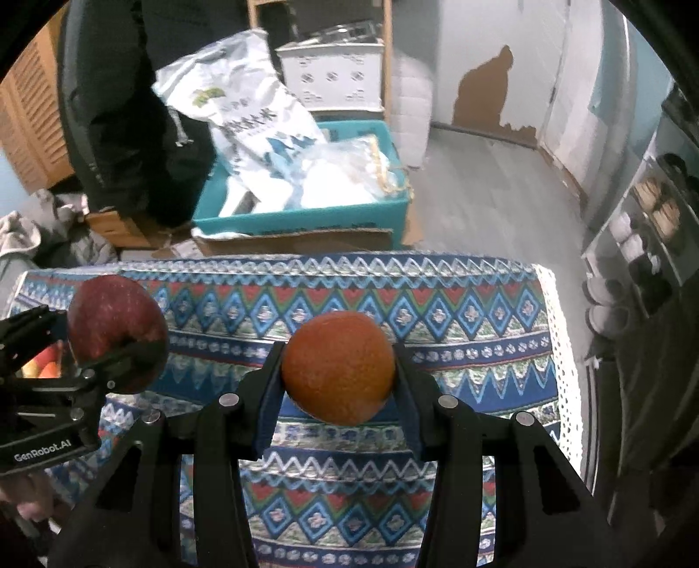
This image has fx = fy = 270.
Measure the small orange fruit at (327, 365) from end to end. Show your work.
Physical size ~ 4.3 cm
Edge pixels: (282, 359), (393, 375)
Size in pixels = sqrt((393 - 282)**2 + (375 - 359)**2) = 112 px
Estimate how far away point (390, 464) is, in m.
0.197
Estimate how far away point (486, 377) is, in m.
0.224
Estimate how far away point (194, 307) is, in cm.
28.1
